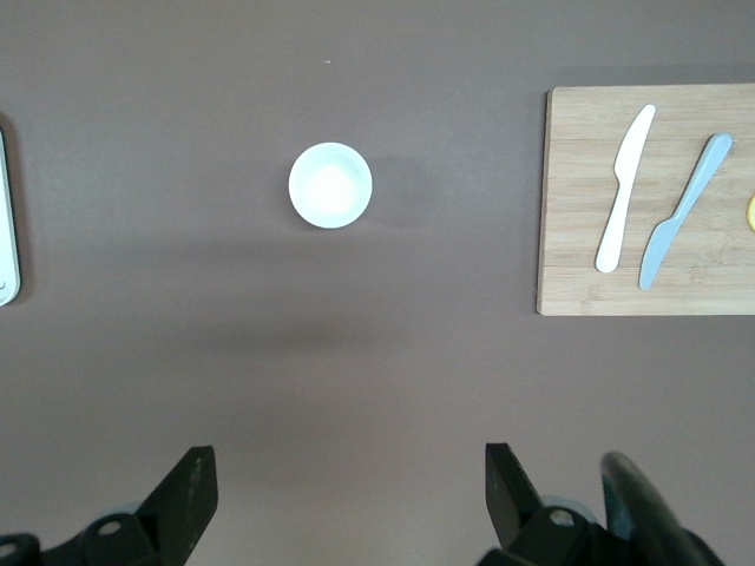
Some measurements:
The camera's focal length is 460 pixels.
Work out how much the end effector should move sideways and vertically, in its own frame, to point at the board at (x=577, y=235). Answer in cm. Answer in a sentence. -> The sideways and vertical offset from the gripper's axis to the board at (x=577, y=235) is 22.4cm to the right and 7.5cm up.
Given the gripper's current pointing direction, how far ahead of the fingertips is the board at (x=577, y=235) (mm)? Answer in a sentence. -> Counting only the direction the gripper points, the board at (x=577, y=235) is ahead of the jaw tips by 331mm.
